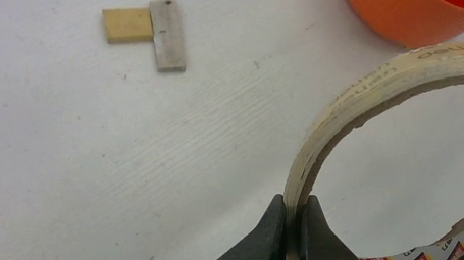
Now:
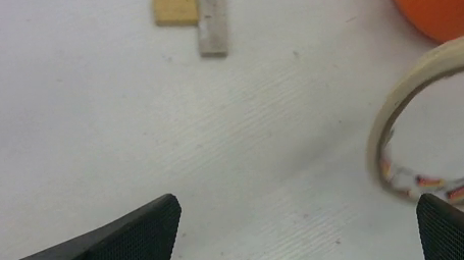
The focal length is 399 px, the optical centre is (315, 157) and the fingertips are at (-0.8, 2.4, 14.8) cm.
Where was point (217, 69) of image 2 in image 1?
[176, 84]
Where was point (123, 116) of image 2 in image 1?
[78, 139]
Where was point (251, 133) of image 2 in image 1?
[215, 147]
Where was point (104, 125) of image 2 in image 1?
[57, 150]
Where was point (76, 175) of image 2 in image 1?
[29, 205]
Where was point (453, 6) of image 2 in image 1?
[408, 8]
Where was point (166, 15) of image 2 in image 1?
[118, 32]
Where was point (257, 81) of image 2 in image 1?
[218, 93]
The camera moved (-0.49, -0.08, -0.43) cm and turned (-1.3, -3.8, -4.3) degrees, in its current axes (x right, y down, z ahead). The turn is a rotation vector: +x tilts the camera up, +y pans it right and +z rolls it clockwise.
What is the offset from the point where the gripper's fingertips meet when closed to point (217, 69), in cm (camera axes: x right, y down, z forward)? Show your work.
Same point in image 1: (176, 84)
Lens distortion: small
Without the rotation = (176, 84) rotated by (1.3, 3.8, 4.3) degrees = (211, 67)
Disparity in x = 211 - 217 = -6 px, too small to triangulate
Estimated depth ≈ 31.5 cm
Right of the camera = (x - centre x) * depth / focal length = (217 - 315) * 31.5 / 399 = -7.7 cm
Down from the camera = (y - centre y) * depth / focal length = (69 - 157) * 31.5 / 399 = -6.9 cm
Offset = (right, down, depth) - fingertips = (-7.7, -6.9, 31.5) - (-0.8, 2.4, 14.8) = (-6.9, -9.3, 16.7) cm
Between the fingers? no
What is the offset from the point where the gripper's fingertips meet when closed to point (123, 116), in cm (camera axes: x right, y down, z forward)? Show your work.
Same point in image 1: (78, 139)
Lens distortion: small
Without the rotation = (78, 139) rotated by (1.3, 3.8, 4.3) degrees = (114, 115)
Disparity in x = 114 - 123 = -9 px, too small to triangulate
Estimated depth ≈ 29.1 cm
Right of the camera = (x - centre x) * depth / focal length = (123 - 315) * 29.1 / 399 = -14.0 cm
Down from the camera = (y - centre y) * depth / focal length = (116 - 157) * 29.1 / 399 = -3.0 cm
Offset = (right, down, depth) - fingertips = (-14.0, -3.0, 29.1) - (-0.8, 2.4, 14.8) = (-13.2, -5.4, 14.3) cm
Between the fingers? no
